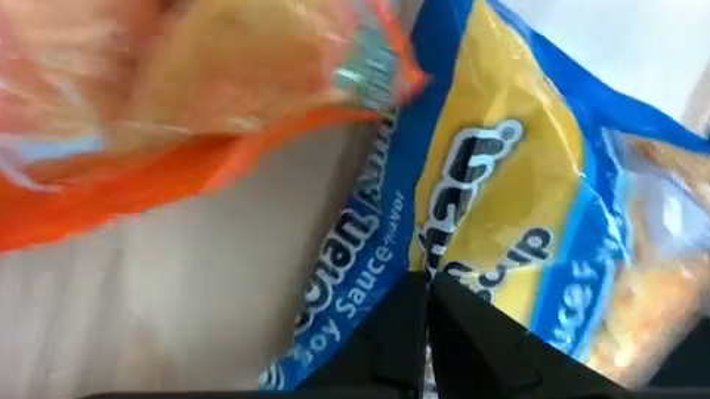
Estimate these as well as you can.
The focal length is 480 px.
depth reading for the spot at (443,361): 8.6 cm
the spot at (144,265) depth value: 10.6 cm
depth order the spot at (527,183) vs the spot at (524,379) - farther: the spot at (527,183)
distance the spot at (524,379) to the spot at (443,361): 2.9 cm
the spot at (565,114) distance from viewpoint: 9.6 cm
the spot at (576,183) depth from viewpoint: 9.5 cm
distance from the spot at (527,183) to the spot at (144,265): 8.3 cm
